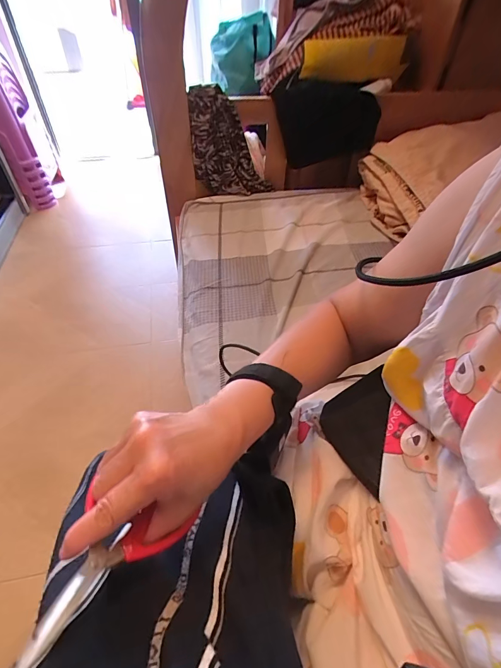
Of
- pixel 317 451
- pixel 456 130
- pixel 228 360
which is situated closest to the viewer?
pixel 317 451

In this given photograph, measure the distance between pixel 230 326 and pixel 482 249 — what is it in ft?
1.62

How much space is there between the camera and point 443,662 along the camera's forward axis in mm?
239

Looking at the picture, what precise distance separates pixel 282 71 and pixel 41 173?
2.02 meters

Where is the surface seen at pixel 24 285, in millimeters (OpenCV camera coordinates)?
(-953, -204, 1489)

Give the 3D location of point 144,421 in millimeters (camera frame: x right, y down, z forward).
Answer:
(-72, 60, 241)

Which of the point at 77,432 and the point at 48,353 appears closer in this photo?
the point at 77,432

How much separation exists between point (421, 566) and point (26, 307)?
155.9 centimetres

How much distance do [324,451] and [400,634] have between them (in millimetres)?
151

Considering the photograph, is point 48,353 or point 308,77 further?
point 48,353

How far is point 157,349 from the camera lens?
118.0cm

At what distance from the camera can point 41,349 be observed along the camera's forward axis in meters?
1.22

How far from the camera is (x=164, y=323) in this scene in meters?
1.21

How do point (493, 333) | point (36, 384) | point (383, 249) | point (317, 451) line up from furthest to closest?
point (36, 384)
point (383, 249)
point (317, 451)
point (493, 333)

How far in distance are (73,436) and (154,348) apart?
0.35 m

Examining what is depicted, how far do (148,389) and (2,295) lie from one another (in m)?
0.81

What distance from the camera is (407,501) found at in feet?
0.90

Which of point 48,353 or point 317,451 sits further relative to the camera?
point 48,353

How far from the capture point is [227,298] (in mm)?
734

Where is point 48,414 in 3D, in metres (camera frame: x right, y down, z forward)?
(-0.612, 0.244, 1.069)

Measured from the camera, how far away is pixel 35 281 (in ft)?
5.00

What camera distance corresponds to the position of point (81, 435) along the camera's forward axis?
1.02 meters

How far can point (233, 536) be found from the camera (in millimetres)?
267
